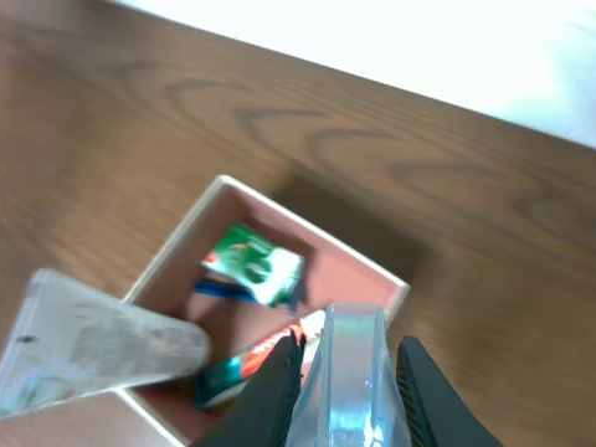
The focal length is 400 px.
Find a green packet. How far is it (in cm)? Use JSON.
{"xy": [245, 258], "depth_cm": 39.3}
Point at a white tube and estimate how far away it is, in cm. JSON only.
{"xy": [93, 345], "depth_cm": 24.7}
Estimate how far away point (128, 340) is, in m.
0.272
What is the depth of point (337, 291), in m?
0.411
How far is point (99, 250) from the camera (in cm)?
45.6
